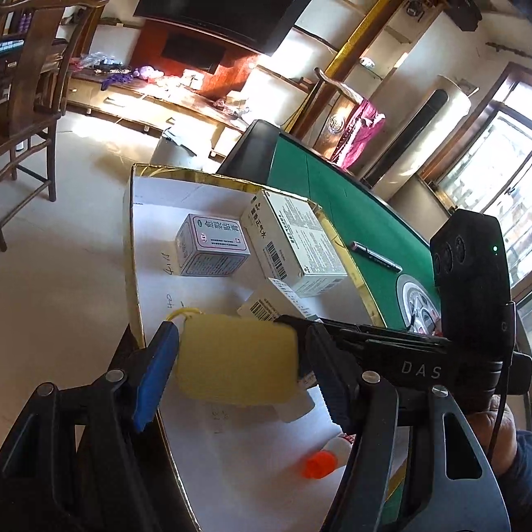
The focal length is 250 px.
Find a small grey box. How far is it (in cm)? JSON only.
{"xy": [211, 246], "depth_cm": 17.6}
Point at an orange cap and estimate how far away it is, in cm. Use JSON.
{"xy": [323, 462], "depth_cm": 13.2}
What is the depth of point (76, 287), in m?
0.86
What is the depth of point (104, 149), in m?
1.39
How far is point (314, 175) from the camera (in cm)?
51.0
